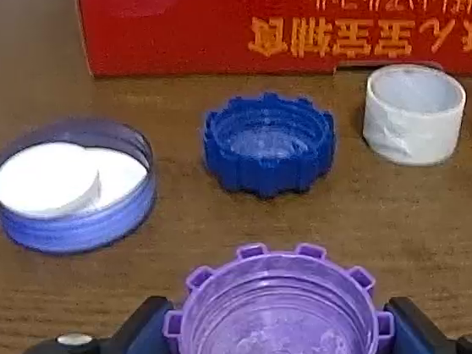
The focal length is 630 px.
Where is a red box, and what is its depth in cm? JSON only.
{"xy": [367, 14], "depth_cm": 32.3}
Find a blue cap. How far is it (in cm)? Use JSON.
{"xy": [267, 140], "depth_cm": 26.8}
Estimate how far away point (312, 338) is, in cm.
14.6
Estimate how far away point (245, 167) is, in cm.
24.6
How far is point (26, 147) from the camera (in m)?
0.256
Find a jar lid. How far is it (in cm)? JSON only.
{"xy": [72, 185], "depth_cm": 23.2}
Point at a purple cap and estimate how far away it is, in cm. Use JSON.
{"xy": [281, 340], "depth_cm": 14.6}
